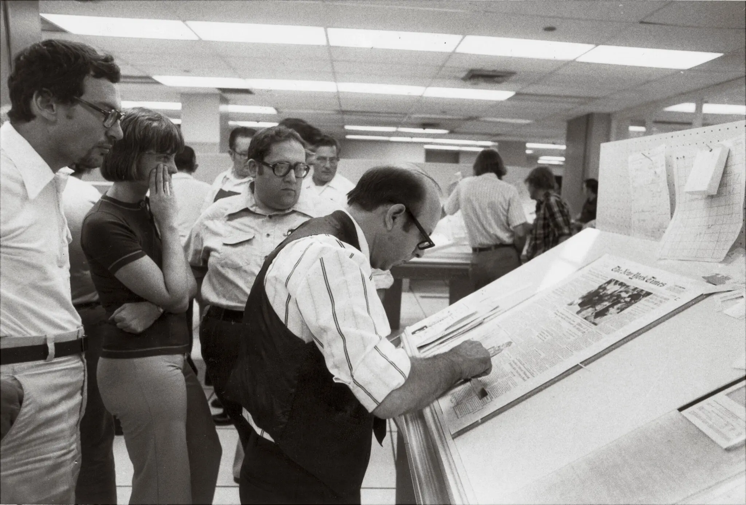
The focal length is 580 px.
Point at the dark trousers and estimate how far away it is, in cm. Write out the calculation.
Location: (223, 362)
Edge pixels: (208, 312), (242, 445)
Size in pixels = √((242 - 208)² + (445 - 312)²) = 137 px
Actual size ≈ 44.2 cm
Distance = focal length × actual size / size in pixels = 580 × 44.2 / 137 = 187.1 cm
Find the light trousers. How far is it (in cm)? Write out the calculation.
Location: (163, 427)
Edge pixels: (135, 359), (195, 502)
Size in pixels = √((195 - 135)² + (502 - 359)²) = 155 px
Actual size ≈ 37.5 cm
Distance = focal length × actual size / size in pixels = 580 × 37.5 / 155 = 140.3 cm
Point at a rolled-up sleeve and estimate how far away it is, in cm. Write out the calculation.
Location: (350, 327)
Edge pixels: (317, 258), (383, 400)
Size in pixels = √((383 - 317)² + (400 - 258)²) = 157 px
Actual size ≈ 32.2 cm
Distance = focal length × actual size / size in pixels = 580 × 32.2 / 157 = 119.0 cm
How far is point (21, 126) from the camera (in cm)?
88.8
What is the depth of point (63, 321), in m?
1.00
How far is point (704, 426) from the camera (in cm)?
103.7
